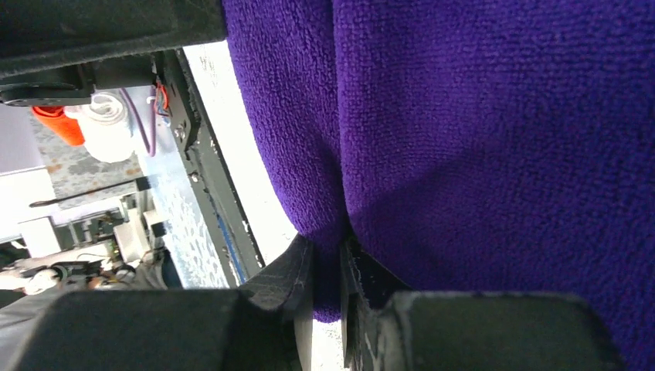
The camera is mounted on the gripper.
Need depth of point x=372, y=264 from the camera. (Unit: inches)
3.8 in
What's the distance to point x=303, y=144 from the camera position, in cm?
10.9 cm
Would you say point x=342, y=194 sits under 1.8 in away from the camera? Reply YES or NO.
NO
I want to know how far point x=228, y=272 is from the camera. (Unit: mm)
361 mm
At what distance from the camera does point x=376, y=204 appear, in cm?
10.5 cm
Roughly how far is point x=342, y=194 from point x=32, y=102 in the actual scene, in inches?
11.7 in
